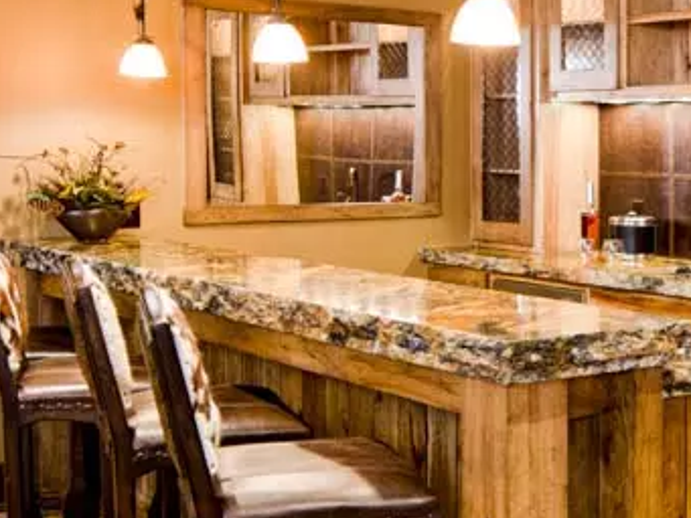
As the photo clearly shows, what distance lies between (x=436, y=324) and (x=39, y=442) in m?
3.39

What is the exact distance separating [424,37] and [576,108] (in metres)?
0.86

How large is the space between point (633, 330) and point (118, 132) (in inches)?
137

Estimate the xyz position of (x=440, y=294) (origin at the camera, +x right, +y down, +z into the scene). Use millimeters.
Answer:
(227, 84, 3360)

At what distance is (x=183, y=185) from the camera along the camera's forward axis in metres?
6.02

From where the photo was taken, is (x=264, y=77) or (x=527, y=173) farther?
(x=264, y=77)

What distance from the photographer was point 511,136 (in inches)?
253

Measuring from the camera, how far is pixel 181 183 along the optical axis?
6.02 metres

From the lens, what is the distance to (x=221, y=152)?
7777mm

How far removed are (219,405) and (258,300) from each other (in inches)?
14.7

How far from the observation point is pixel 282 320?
3.30 metres

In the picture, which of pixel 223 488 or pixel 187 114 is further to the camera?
pixel 187 114

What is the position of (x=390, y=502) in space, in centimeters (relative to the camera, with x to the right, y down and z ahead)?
(8, 47, 269)

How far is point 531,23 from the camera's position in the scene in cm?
617

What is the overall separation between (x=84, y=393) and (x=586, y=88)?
274 cm

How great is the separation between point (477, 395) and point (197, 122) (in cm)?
349

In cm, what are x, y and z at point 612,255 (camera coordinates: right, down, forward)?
(116, -2, 605)

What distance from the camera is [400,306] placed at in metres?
3.09

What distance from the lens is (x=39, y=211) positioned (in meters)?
5.69

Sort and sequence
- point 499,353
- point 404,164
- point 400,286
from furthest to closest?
point 404,164, point 400,286, point 499,353

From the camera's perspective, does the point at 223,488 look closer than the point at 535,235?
Yes

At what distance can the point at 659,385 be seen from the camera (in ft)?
9.41

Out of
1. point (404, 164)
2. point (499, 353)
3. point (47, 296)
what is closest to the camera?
point (499, 353)
